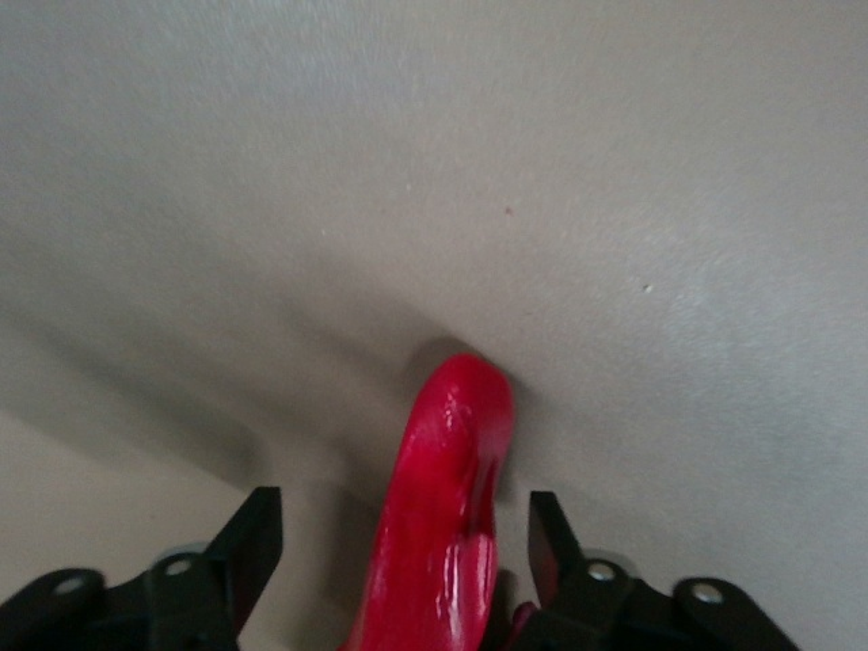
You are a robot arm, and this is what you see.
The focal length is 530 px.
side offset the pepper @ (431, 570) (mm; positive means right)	9
